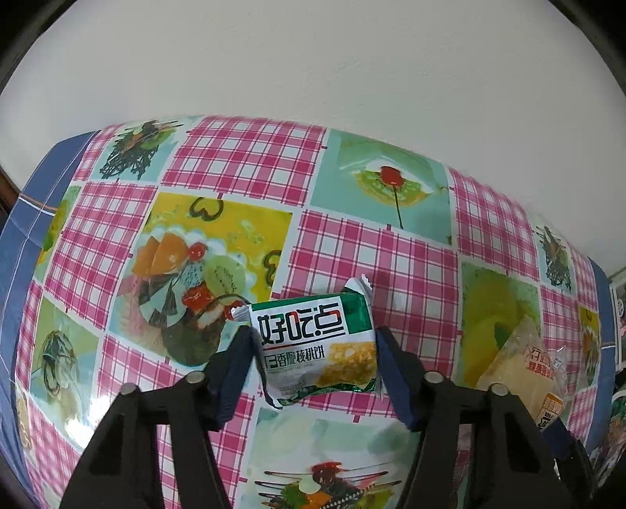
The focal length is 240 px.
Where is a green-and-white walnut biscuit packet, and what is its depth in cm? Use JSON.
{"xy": [315, 345], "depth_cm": 11.1}
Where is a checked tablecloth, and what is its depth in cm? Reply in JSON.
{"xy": [250, 157], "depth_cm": 17.3}
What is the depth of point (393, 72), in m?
0.131
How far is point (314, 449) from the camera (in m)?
0.115
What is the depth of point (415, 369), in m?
0.081
